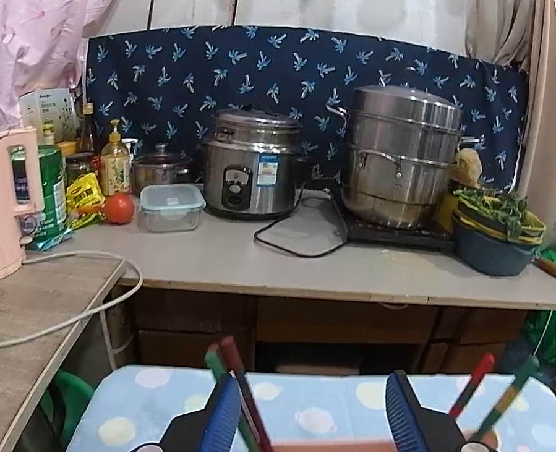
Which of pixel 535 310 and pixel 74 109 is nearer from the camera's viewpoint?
pixel 535 310

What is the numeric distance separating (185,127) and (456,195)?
824mm

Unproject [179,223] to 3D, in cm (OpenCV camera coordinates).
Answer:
(-22.4, -0.9, 84.4)

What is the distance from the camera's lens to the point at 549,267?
0.838 m

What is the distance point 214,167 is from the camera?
91.4 centimetres

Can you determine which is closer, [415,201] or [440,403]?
[440,403]

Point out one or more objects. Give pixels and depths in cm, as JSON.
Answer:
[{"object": "steel pot", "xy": [403, 151], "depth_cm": 78.4}]

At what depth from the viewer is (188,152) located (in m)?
1.203

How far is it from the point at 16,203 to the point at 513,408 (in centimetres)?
87.7

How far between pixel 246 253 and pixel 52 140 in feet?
1.848

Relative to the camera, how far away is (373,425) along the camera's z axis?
0.403 m

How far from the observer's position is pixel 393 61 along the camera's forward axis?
106.2 cm

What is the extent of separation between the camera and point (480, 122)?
1073 mm

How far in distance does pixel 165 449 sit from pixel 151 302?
76.9 centimetres

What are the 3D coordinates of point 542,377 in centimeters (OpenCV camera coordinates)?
(80.1, 43.6, 87.8)

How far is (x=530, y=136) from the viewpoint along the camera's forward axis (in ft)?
3.301

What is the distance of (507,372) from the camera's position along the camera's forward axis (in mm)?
940

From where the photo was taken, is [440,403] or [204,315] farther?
[204,315]
